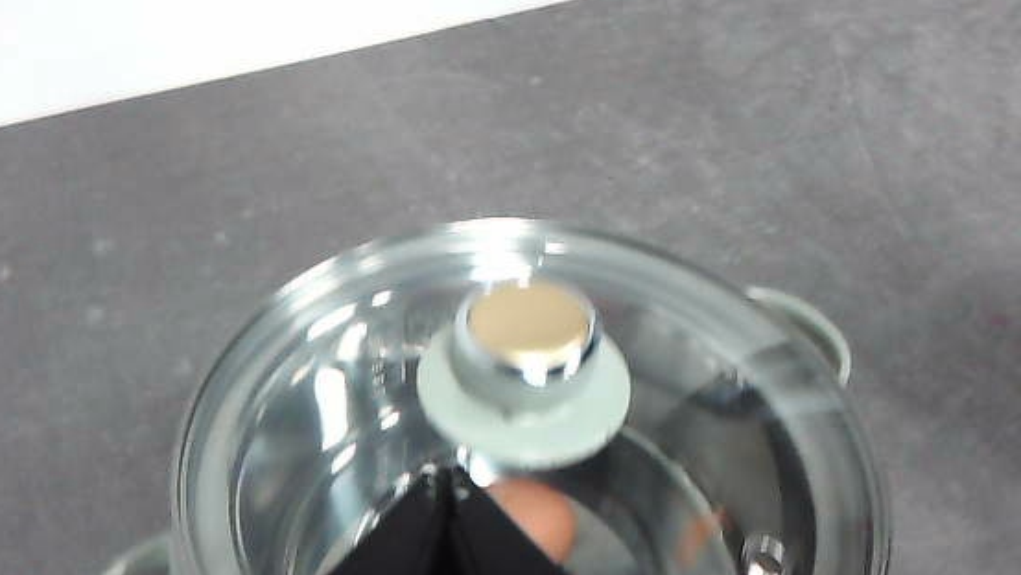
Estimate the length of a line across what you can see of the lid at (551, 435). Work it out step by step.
Real size ≈ 24.1 cm
Edges: (185, 432), (862, 438)
Size in the image = √((862 - 185)² + (438 - 432)²) = 677 px
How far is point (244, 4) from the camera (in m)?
0.723
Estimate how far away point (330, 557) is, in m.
0.352
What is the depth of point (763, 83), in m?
0.728
